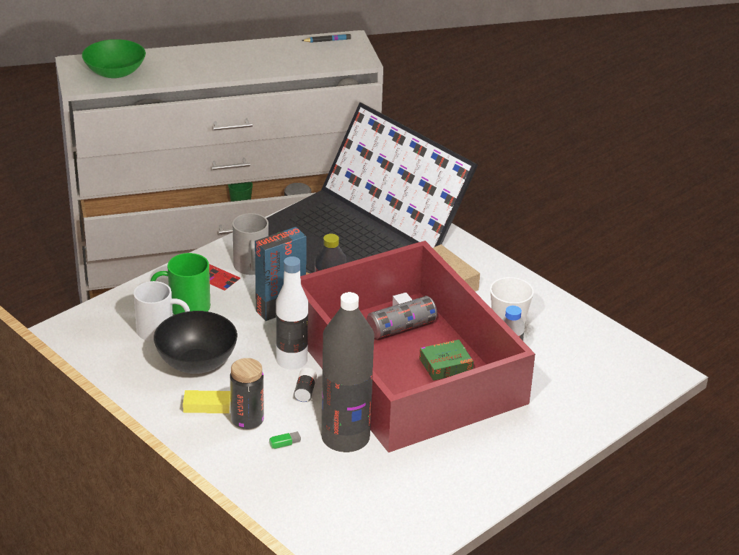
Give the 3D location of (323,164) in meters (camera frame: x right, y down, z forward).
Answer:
(-0.125, -0.309, 4.238)

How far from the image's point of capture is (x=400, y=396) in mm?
2706

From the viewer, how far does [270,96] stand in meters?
4.017

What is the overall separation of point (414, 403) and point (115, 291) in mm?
740

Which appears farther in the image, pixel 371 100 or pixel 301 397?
pixel 371 100

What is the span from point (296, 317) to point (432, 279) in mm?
342

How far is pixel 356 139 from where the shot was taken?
3388 millimetres

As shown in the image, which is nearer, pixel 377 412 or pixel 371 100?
pixel 377 412

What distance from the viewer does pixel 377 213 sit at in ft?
10.947

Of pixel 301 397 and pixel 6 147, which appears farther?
pixel 6 147

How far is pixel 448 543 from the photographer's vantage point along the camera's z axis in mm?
2589

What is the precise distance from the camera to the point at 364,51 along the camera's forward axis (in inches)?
164.84

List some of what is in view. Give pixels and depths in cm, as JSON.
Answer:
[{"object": "mug", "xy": [153, 307], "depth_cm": 295.3}, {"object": "laptop", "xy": [381, 191], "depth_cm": 333.5}]

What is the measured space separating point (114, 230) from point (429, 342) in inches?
53.60

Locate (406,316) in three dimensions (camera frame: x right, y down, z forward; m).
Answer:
(0.072, 0.075, 3.013)

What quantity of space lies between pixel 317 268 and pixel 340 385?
0.427 m

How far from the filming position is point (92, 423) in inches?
102.52

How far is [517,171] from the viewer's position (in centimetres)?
516.0
